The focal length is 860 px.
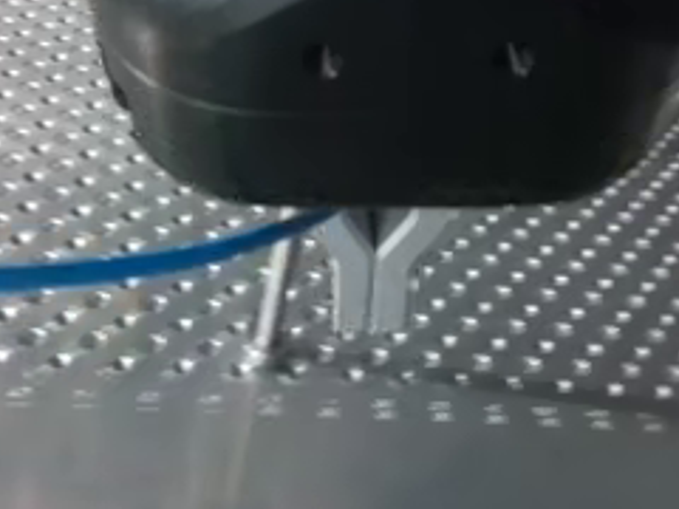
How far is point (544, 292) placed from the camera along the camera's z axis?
1.194 ft

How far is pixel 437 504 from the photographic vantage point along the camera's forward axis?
268 mm

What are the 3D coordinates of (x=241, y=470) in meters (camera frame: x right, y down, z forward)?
(-0.030, 0.067, 0.262)

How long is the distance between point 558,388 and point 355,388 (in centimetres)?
8.0

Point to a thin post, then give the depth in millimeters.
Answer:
[273,292], 282 millimeters

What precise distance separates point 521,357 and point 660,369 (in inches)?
2.25

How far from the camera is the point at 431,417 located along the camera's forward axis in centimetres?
29.6

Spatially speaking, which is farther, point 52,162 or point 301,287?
point 52,162

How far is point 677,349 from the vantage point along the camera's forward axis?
13.84 inches

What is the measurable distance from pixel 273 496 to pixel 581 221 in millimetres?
220

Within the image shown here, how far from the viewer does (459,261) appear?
36.7 cm

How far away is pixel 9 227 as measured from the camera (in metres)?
0.324

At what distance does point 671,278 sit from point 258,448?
21.6cm

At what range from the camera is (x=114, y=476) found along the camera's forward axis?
0.825ft

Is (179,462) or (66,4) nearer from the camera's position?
(179,462)

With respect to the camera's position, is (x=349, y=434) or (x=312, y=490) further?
(x=349, y=434)

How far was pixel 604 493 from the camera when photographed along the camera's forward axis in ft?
0.938

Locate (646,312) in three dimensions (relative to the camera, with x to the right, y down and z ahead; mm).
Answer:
(128, 24, 366)
